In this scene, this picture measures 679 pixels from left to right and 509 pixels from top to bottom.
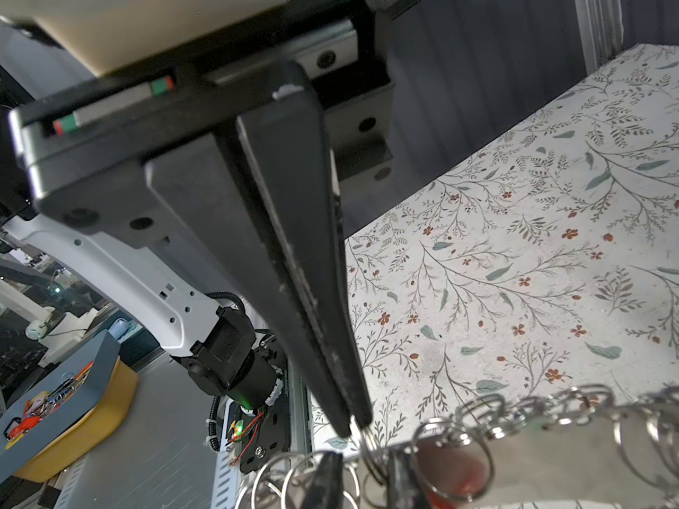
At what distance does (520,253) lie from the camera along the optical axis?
42.8cm

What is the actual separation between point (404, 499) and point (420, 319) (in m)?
0.39

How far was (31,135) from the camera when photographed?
9.3cm

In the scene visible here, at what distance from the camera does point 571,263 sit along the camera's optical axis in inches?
14.82

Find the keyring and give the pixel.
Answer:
(660, 447)

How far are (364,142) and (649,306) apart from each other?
32.9 centimetres

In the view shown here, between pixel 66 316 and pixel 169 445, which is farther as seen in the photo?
pixel 66 316

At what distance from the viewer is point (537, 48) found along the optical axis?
2.151 ft

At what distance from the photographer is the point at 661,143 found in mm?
416

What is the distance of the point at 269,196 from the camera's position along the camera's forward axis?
0.09 metres

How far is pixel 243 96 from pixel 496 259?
16.58 inches

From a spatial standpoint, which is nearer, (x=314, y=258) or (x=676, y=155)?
(x=314, y=258)

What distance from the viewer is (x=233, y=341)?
44.1 centimetres

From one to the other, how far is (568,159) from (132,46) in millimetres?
557

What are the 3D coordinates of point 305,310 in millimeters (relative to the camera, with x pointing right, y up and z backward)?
(-8, -13, -91)

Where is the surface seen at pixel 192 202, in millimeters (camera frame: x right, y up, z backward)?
(-34, 11, -88)

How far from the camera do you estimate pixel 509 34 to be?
0.64m

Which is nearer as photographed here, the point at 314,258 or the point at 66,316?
the point at 314,258
